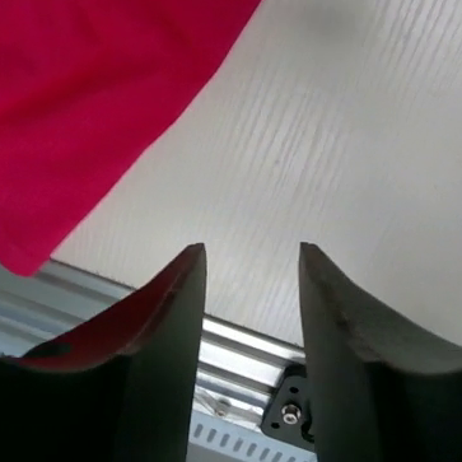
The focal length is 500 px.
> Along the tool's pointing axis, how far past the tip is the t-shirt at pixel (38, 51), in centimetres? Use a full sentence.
Moving straight along its axis, the tool tip reaches the level of the t-shirt at pixel (38, 51) after 14.3cm.
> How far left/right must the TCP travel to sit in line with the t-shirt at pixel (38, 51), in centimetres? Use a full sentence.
Measured left/right from the fingertips, the t-shirt at pixel (38, 51) sits 11.3cm to the left.
